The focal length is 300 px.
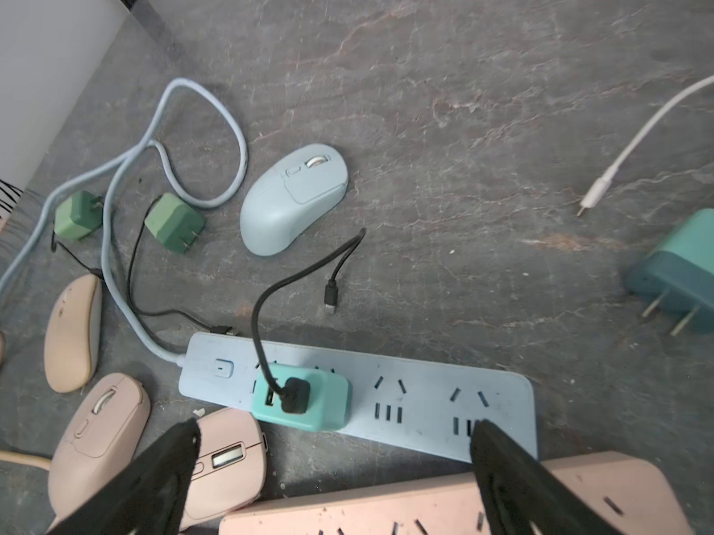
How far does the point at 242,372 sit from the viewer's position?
20.5 cm

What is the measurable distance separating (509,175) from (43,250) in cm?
54.0

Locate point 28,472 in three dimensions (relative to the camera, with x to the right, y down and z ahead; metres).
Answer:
(-0.313, 0.183, 0.261)

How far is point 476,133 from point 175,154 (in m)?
0.33

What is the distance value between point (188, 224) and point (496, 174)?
0.894 feet

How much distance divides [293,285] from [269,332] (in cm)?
4.1

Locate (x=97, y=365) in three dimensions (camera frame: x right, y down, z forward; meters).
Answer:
(-0.258, 0.091, 0.278)

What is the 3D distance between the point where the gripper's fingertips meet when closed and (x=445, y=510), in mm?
98

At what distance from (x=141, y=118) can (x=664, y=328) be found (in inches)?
21.89

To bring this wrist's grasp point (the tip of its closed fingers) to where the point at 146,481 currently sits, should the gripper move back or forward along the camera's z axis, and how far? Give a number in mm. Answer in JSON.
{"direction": "back", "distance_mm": 28}

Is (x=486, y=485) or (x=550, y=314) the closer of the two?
(x=486, y=485)

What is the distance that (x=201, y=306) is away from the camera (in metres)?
0.27

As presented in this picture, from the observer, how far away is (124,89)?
0.43 m

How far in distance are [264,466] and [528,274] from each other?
20.9cm

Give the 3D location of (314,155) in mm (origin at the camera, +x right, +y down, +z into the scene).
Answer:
(-36, -87, 249)

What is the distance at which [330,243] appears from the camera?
25.0 centimetres

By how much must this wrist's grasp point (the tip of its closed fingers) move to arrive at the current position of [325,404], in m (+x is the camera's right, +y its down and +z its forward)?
(-0.008, 0.010, 0.046)

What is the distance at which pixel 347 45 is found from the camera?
1.040 feet

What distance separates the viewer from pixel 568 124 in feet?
0.74

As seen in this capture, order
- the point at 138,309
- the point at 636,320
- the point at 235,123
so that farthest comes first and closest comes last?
the point at 235,123 → the point at 138,309 → the point at 636,320

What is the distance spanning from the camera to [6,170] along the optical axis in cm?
44.5

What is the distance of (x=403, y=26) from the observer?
30.3cm

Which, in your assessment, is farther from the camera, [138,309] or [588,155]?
[138,309]

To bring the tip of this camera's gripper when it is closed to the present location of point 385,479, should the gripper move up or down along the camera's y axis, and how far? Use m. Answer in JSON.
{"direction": "down", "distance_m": 0.072}

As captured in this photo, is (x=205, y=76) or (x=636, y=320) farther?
(x=205, y=76)

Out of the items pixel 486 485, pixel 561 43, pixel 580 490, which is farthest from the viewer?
pixel 561 43

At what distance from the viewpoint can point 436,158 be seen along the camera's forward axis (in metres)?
0.25
